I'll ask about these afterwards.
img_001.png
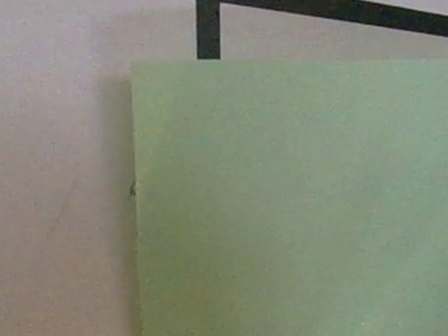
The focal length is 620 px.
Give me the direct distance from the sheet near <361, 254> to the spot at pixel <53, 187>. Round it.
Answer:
2 inches
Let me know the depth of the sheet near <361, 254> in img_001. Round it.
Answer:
4 inches
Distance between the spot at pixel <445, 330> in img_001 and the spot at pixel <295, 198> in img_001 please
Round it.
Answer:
2 inches
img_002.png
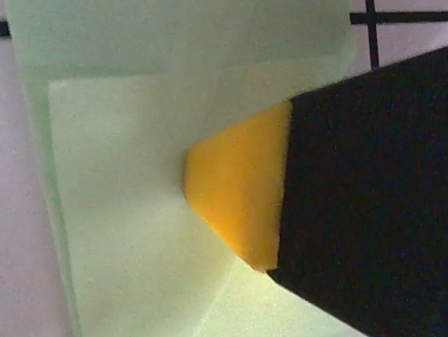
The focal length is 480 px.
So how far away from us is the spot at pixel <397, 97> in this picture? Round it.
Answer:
3 inches
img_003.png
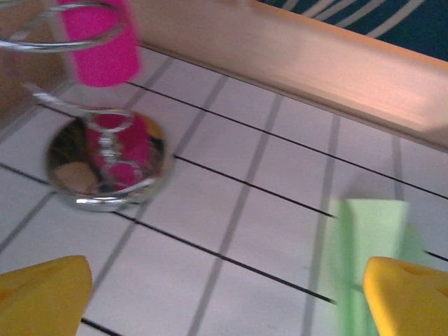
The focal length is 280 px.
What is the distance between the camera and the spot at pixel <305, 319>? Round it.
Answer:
10 inches
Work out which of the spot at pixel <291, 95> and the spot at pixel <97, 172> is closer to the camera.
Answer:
the spot at pixel <97, 172>
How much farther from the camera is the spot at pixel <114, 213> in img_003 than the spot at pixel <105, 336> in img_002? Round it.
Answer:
7 inches
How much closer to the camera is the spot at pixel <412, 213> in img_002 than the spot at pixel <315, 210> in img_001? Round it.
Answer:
1 inch
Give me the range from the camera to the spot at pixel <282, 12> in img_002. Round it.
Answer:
5 inches
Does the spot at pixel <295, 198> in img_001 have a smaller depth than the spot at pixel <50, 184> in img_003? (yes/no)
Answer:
yes
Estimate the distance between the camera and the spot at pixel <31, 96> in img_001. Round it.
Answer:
3 inches
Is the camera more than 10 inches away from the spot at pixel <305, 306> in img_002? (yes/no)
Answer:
no
